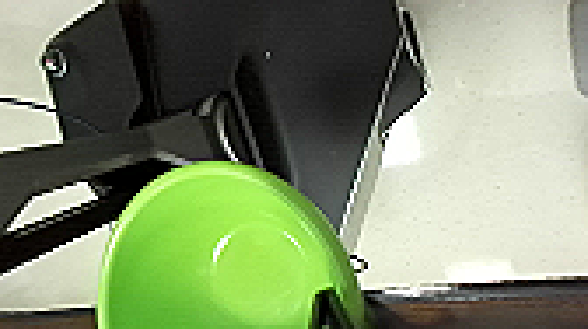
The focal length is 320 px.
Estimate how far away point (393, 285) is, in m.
0.786
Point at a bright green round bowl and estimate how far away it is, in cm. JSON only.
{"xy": [229, 253], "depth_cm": 17.9}
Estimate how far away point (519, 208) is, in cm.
66.7
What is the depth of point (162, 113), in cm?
56.5
